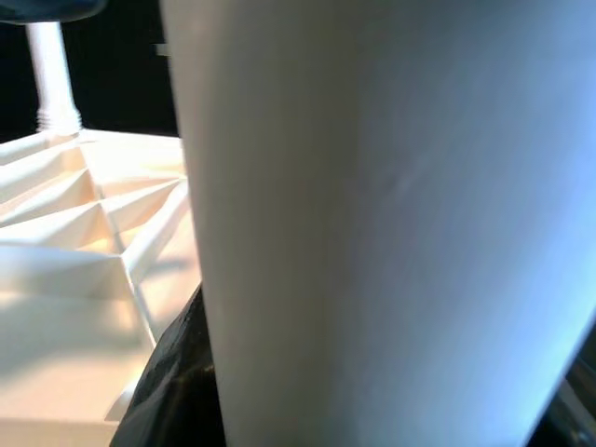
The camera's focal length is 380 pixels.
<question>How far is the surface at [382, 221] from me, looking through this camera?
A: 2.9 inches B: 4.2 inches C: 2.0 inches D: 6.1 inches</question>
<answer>C</answer>
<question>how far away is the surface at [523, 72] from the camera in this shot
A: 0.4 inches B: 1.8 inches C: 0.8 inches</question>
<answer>B</answer>
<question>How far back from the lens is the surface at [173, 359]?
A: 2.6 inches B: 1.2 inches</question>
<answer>A</answer>
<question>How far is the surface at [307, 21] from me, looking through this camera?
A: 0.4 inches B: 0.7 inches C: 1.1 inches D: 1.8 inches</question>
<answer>D</answer>
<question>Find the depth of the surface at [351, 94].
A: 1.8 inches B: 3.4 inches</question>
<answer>A</answer>
